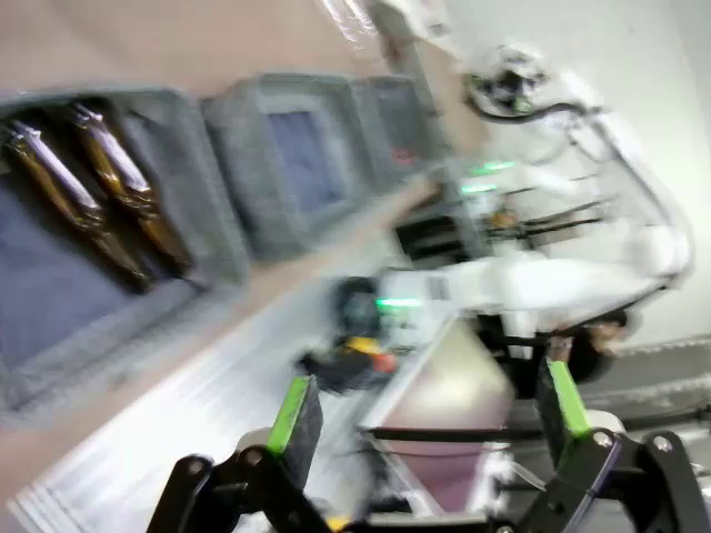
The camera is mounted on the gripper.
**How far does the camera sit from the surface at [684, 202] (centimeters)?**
Maybe 252 centimeters.

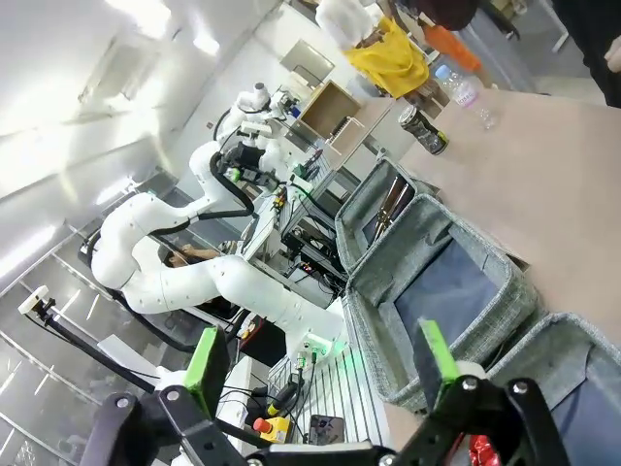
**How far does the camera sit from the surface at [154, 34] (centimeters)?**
Maybe 238 centimeters.

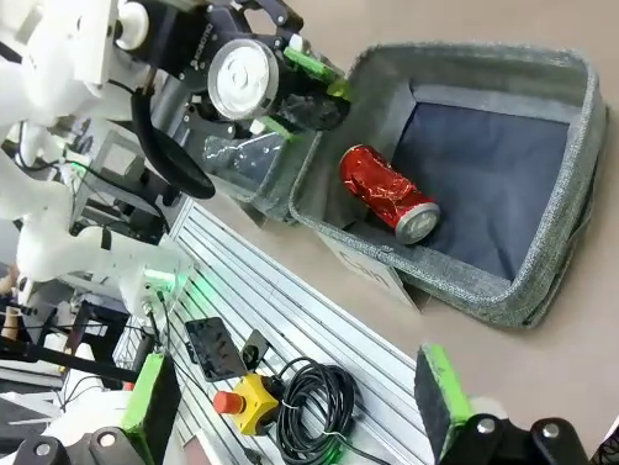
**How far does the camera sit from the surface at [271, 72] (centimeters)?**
Maybe 30 centimeters.

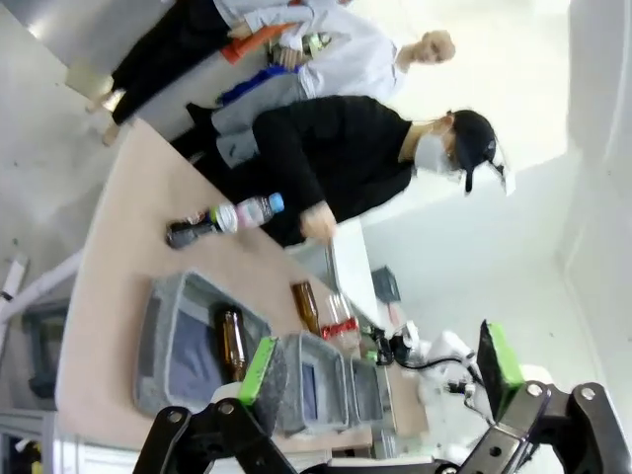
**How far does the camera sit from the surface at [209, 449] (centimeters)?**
Maybe 9 centimeters.

